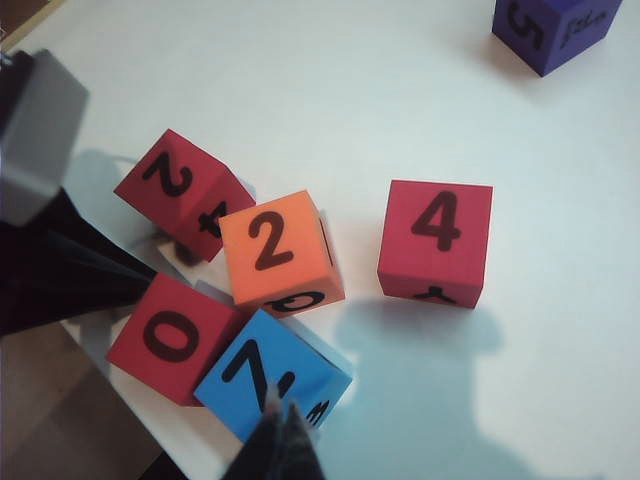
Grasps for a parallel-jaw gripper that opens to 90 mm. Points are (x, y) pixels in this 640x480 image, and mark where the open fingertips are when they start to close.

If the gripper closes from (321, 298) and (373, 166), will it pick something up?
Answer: No

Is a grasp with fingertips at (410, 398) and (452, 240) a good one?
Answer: No

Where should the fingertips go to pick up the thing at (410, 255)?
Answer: [[369, 242], [504, 257]]

